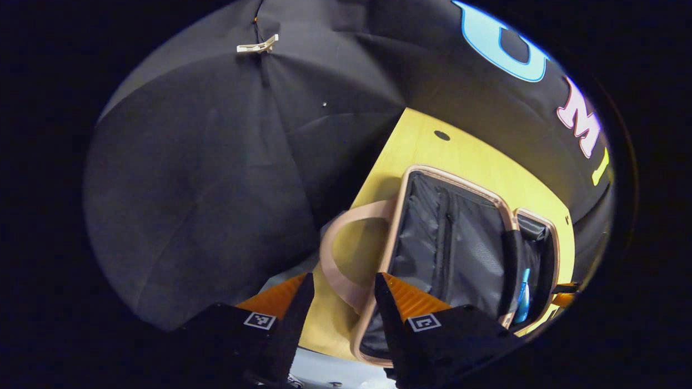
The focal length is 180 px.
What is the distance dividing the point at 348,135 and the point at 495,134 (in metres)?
0.512

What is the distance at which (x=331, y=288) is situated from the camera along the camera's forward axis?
0.611ft

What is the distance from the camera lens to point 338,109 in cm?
46.8

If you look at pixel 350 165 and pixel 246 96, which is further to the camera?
pixel 350 165

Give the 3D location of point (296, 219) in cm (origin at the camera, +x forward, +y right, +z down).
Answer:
(56.0, -16.0, 9.1)

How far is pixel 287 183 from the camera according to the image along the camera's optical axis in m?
0.478

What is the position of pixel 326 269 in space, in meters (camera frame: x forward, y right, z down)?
(0.189, -0.022, 0.097)

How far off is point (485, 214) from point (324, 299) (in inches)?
11.63

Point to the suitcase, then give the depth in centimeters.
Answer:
[457,182], 26.8 centimeters

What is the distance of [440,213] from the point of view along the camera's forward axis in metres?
0.235

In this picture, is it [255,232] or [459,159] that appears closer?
[459,159]

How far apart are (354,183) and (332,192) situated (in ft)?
0.353

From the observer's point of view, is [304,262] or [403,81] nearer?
[403,81]

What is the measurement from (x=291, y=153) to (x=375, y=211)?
12.82 inches

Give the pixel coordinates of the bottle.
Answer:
[523, 301]

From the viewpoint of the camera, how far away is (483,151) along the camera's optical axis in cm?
45.3

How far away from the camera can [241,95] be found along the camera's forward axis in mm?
267

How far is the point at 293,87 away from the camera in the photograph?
1.144 feet

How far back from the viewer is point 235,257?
465 mm
